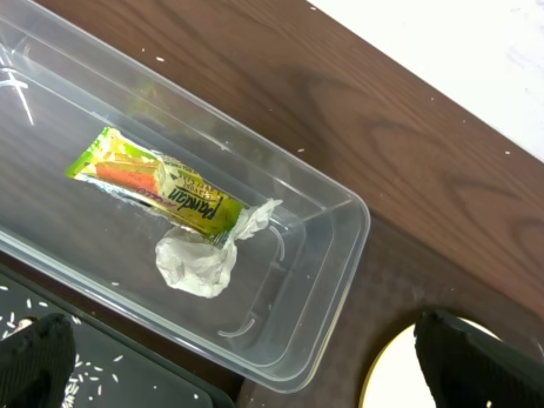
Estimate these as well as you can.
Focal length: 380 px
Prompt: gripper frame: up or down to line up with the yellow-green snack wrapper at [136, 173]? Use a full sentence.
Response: For pointing at the yellow-green snack wrapper at [136, 173], the required vertical shift in gripper coordinates is down.

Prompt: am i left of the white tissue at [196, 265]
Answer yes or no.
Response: No.

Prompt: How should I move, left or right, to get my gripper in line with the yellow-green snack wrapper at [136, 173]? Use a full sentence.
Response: The yellow-green snack wrapper at [136, 173] lies to the gripper's left.

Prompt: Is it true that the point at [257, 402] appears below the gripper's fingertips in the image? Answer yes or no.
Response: Yes.

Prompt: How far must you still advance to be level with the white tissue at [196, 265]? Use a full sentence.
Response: The fingertips would draw level with the white tissue at [196, 265] after a forward move of 16.3 cm.

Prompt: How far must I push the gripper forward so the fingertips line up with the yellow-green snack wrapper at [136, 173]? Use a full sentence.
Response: Along where the gripper points, the separation between its tips and the yellow-green snack wrapper at [136, 173] is 20.7 cm.

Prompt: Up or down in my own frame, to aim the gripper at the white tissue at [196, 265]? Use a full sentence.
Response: In the gripper's frame, the vertical direction toward the white tissue at [196, 265] is down.

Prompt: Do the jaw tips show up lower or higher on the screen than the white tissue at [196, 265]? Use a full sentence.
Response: The jaw tips are lower in the 2D image.

